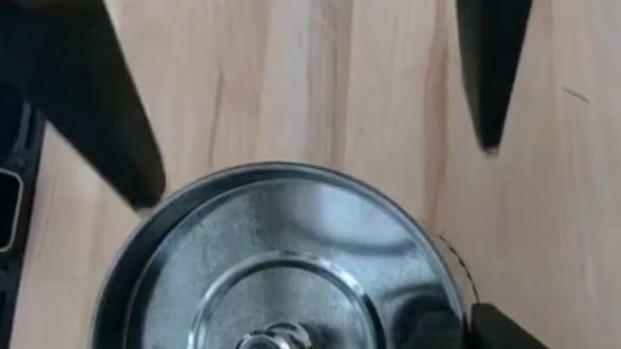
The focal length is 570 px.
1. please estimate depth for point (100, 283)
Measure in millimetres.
304 mm
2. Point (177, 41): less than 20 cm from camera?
no
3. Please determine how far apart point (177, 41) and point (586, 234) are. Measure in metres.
0.236 m
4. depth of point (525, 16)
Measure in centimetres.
11.8 cm
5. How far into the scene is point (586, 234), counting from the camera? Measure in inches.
8.2 in
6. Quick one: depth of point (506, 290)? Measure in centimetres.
21.5 cm
